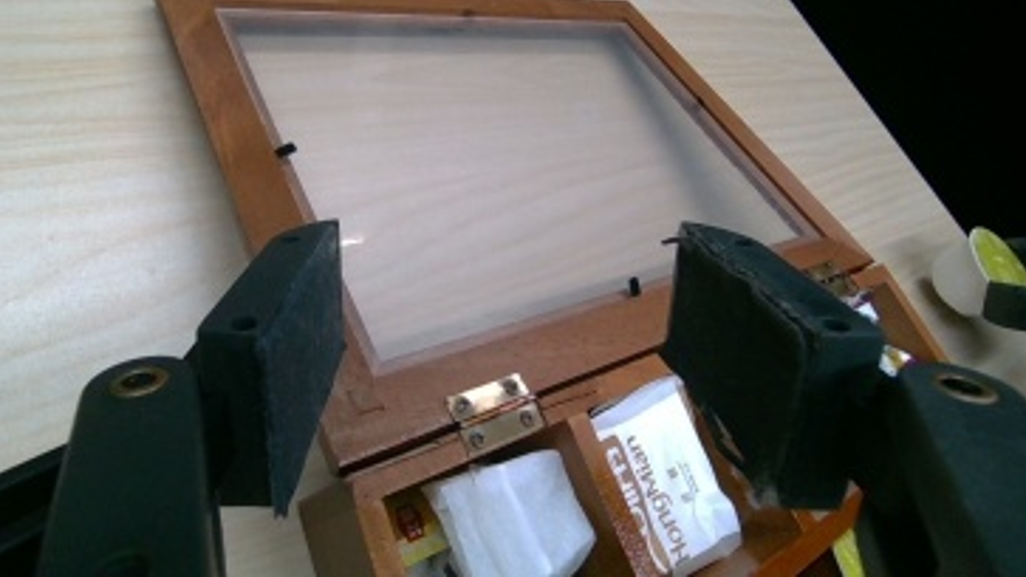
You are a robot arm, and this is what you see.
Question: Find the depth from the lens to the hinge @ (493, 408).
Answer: around 15.7 cm

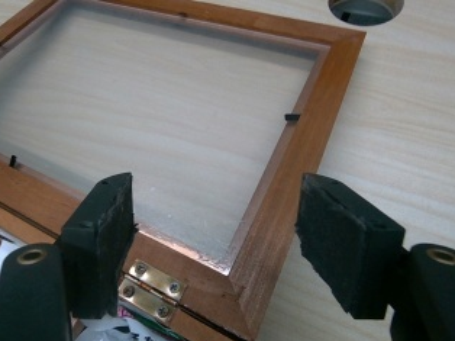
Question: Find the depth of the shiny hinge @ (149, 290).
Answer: around 12.1 cm

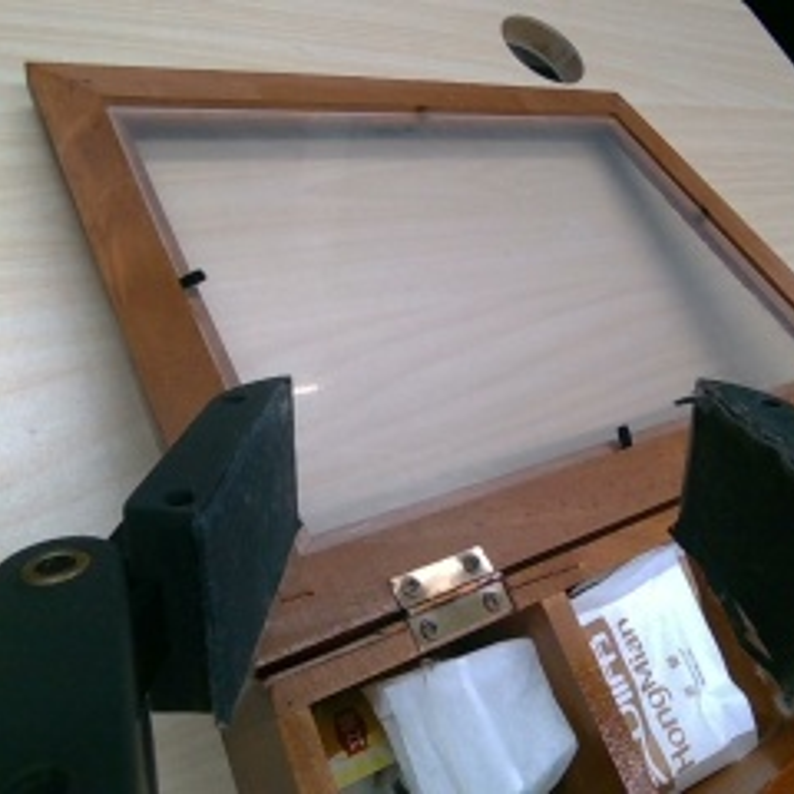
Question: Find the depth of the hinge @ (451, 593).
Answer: around 14.9 cm

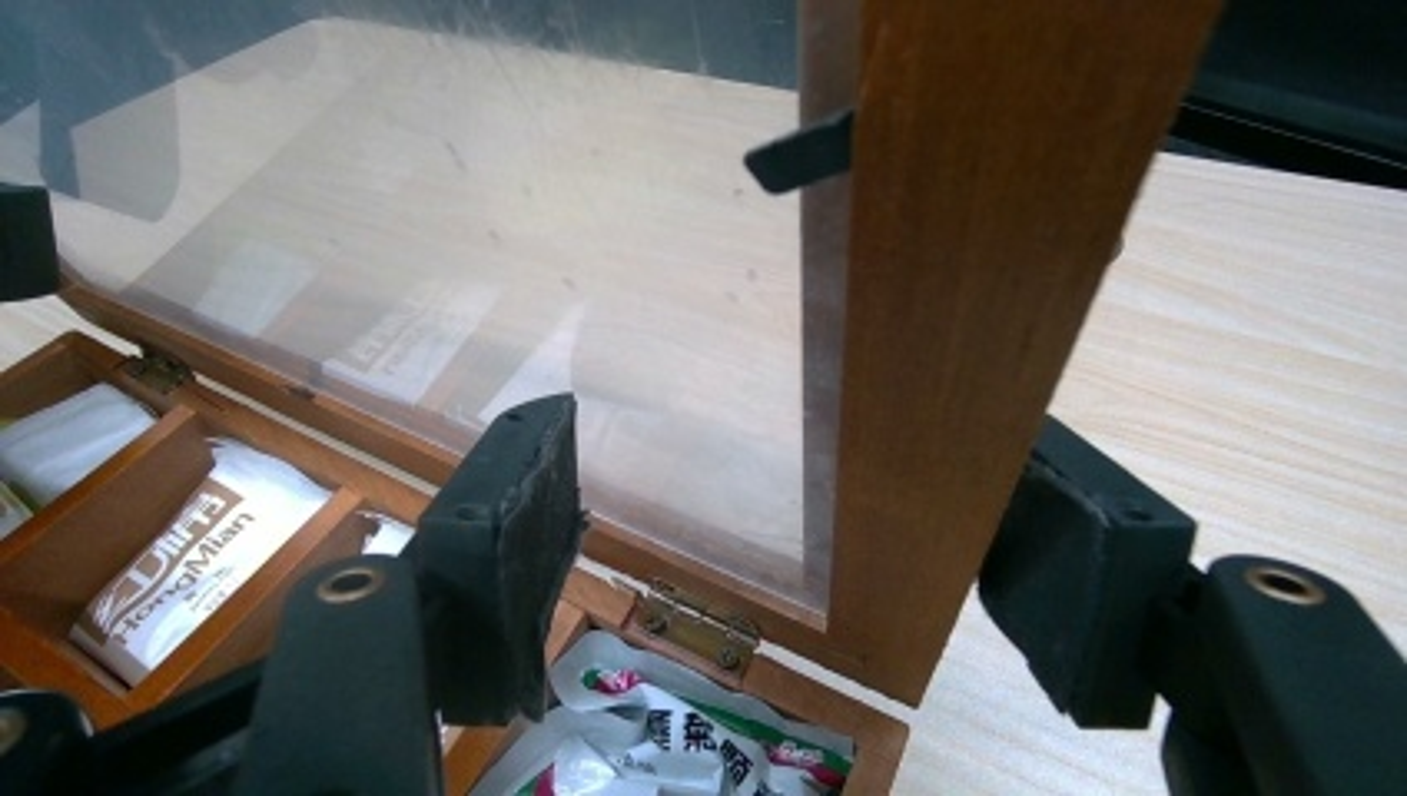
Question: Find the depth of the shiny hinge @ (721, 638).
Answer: around 13.5 cm

